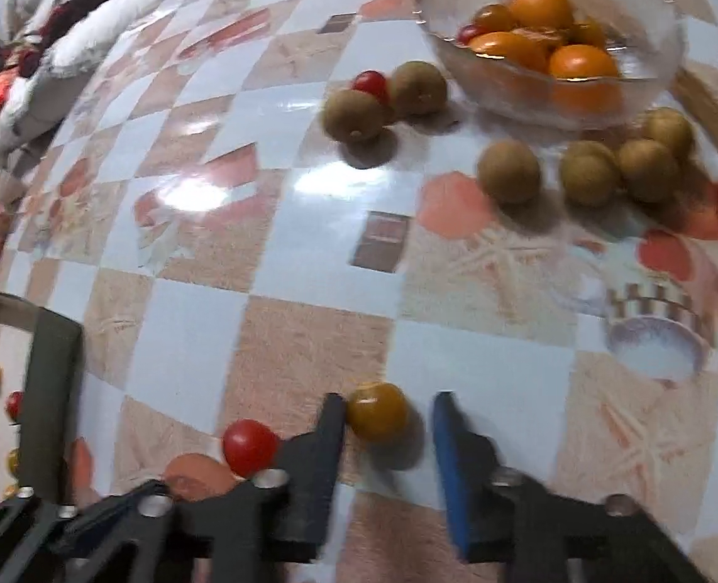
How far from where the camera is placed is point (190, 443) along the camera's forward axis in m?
0.151

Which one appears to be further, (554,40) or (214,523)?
(554,40)

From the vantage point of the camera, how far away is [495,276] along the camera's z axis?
0.135 meters

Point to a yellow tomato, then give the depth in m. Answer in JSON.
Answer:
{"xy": [376, 411], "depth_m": 0.115}

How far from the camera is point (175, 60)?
10.87 inches

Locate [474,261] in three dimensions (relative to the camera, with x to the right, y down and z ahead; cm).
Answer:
(4.3, -1.2, 13.9)

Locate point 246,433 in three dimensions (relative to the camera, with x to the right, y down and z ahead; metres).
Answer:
(-0.040, 0.050, 0.126)

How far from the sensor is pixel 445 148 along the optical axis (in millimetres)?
158

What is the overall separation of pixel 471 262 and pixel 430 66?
0.091 metres

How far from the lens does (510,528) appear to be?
62mm

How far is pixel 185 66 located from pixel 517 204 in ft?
0.948

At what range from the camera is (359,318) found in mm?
145

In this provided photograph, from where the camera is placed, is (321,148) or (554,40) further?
(321,148)

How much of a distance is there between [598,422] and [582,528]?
6.2cm

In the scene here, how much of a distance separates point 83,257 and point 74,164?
0.138m

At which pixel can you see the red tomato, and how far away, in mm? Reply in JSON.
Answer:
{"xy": [249, 446], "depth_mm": 124}

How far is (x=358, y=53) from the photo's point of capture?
19.9cm

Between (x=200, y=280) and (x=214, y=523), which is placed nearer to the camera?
(x=214, y=523)

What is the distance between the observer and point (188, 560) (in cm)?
6.1
